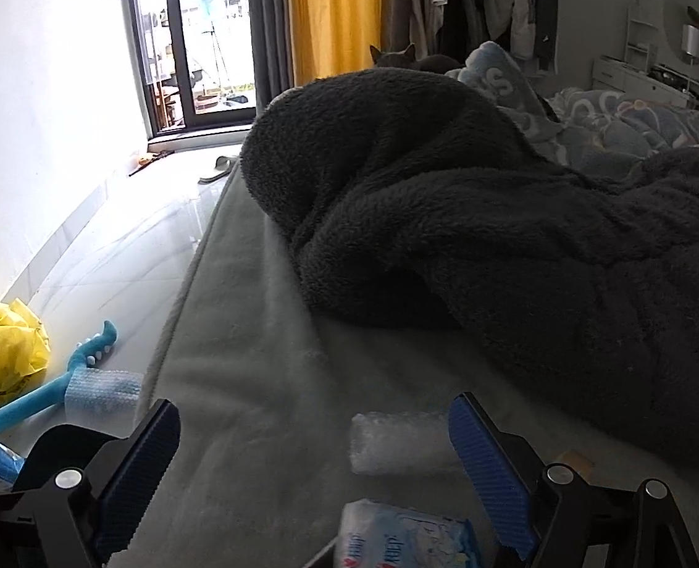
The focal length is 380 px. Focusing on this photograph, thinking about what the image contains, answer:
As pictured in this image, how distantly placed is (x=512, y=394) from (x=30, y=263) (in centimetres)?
141.4

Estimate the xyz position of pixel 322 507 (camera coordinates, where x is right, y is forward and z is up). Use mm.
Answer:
(-12, 178, -119)

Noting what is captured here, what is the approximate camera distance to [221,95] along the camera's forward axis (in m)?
1.98

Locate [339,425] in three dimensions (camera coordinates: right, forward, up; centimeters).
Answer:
(-0.5, 21.8, -8.5)

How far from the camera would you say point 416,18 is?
1.29 m

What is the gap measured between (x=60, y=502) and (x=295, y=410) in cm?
18.0

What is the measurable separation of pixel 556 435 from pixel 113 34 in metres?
2.26

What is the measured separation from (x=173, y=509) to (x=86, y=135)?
1.74 meters

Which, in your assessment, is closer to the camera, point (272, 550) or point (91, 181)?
point (272, 550)

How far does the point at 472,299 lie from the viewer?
21.7 cm

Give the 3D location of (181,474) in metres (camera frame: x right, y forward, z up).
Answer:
(-0.098, 0.190, -0.114)

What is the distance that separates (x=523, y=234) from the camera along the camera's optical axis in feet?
0.70

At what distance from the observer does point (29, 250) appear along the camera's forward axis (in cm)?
96.6

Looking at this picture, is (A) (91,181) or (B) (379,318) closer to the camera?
(B) (379,318)

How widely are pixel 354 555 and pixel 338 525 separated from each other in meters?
0.04

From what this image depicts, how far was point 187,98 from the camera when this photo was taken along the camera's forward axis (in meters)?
1.91

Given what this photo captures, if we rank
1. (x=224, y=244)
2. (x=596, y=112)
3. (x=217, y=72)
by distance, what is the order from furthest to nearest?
(x=217, y=72) > (x=596, y=112) > (x=224, y=244)

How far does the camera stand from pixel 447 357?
0.28m

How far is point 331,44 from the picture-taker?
1.51 metres

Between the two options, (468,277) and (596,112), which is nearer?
(468,277)

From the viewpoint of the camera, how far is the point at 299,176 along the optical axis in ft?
0.97

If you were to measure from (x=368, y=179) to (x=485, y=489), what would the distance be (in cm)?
22.3

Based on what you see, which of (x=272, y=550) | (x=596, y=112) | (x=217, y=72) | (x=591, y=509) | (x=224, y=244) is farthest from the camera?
(x=217, y=72)
